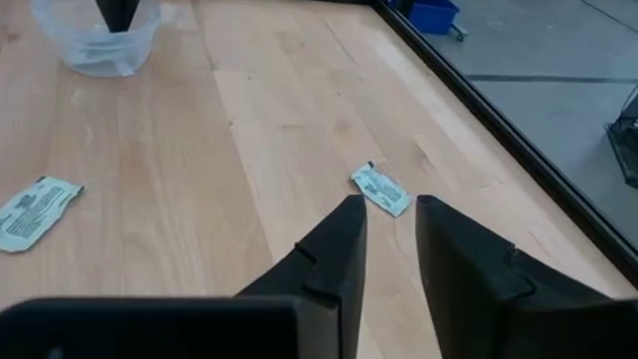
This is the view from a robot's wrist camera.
1. Quick one: depth of the green-and-white packet near (x=16, y=226)? In centimeters, please.
26.0 cm or so.
2. What is the vertical displacement of the green-and-white packet near (x=16, y=226) from the gripper axis in the gripper's own frame? In centimeters, please.
Roughly 8.8 cm down.
3. So is the green-and-white packet near (x=16, y=226) left of the fingers, or right of them?
From what I can see, left.
